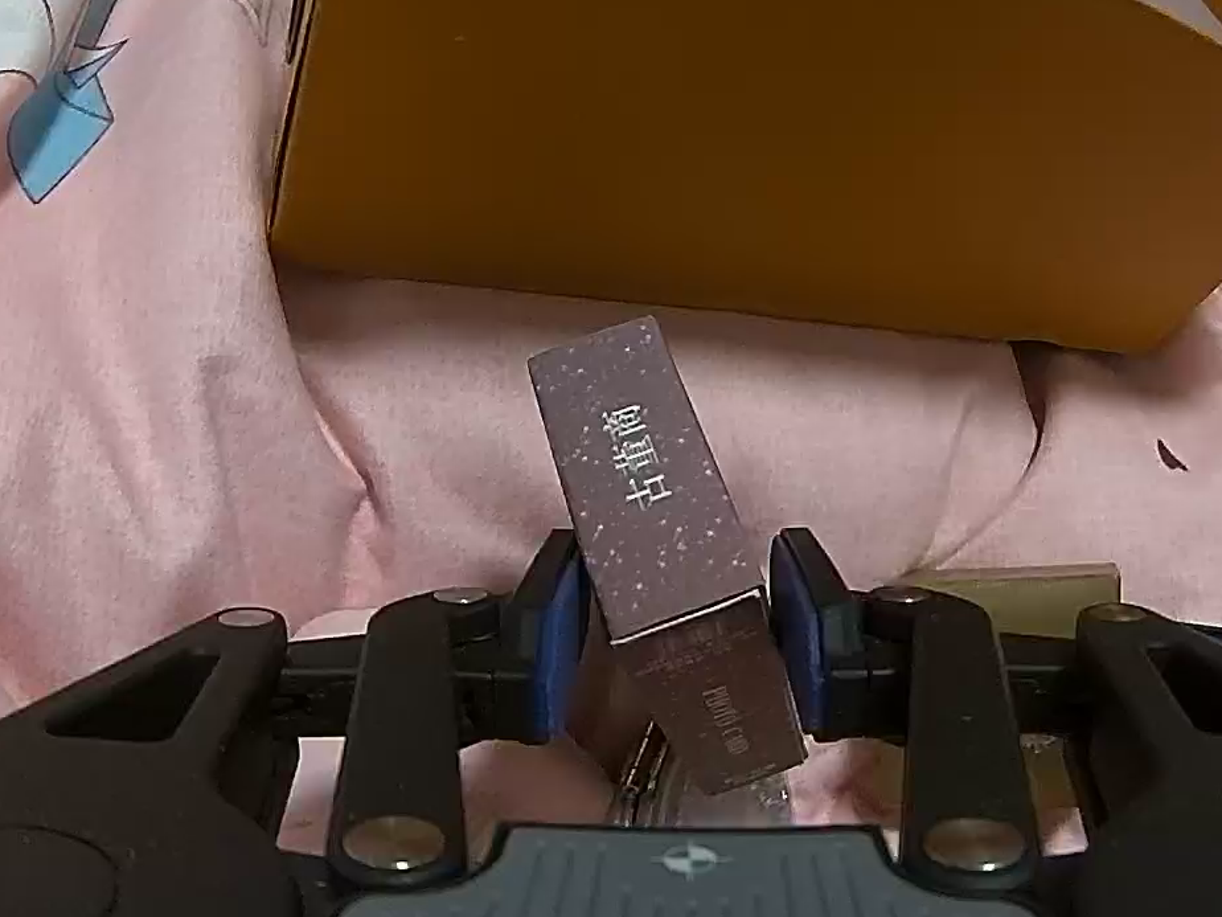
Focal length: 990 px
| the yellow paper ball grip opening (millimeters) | can't see any yellow paper ball |
